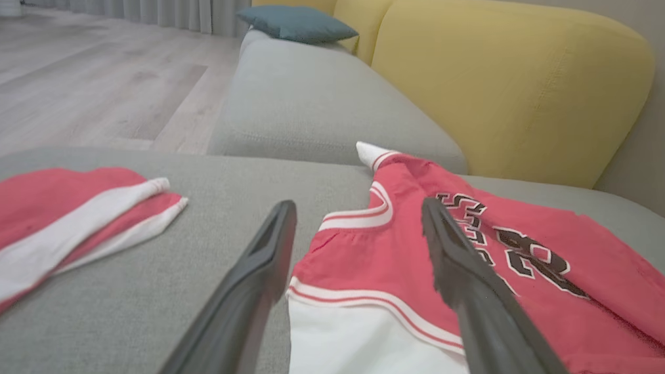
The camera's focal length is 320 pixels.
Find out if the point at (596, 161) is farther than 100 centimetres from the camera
no
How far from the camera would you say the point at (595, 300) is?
27.7 centimetres
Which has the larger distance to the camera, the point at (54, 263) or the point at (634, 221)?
the point at (634, 221)
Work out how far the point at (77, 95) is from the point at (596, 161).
190.7 centimetres
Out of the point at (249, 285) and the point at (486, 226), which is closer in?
the point at (249, 285)
